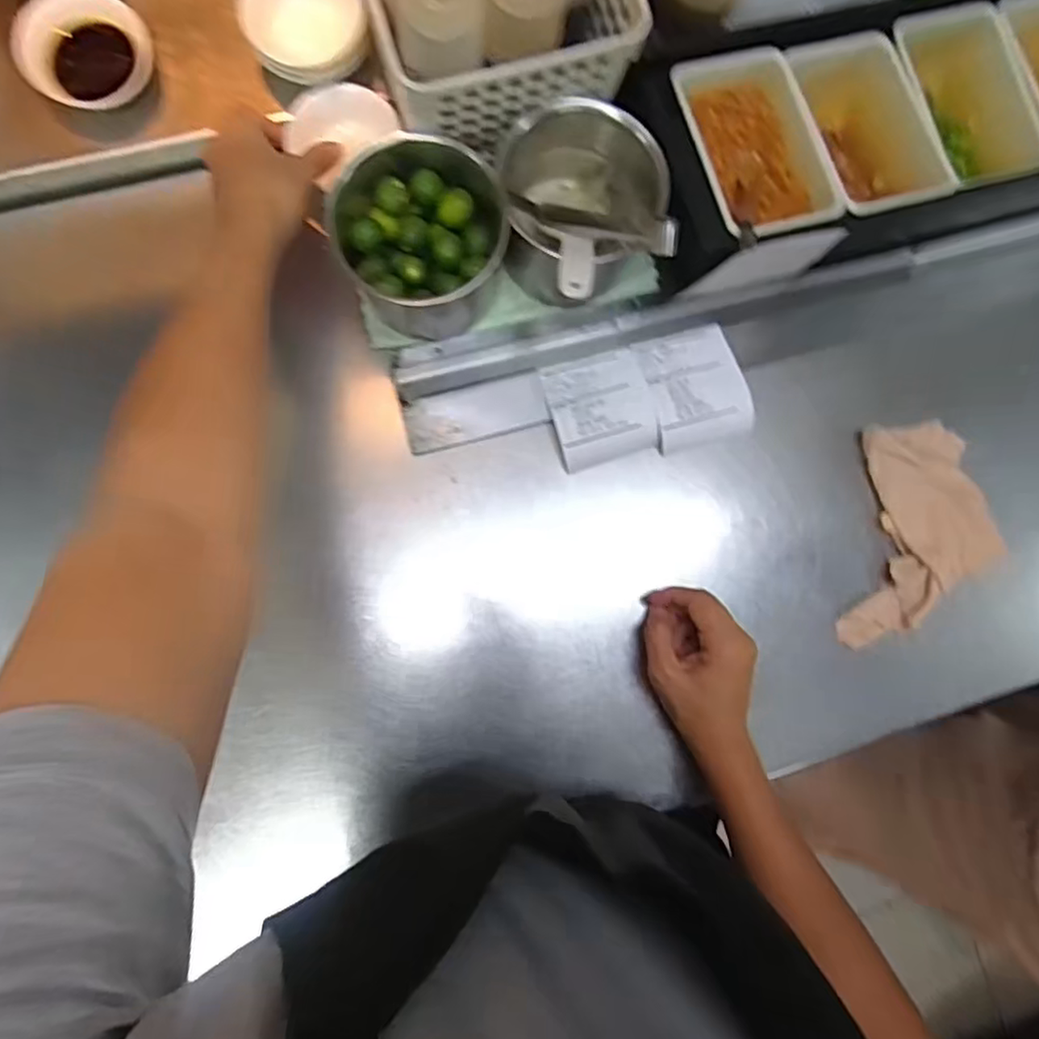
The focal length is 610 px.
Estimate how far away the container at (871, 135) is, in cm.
47.1
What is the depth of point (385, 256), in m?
0.41
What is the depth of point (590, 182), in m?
0.38
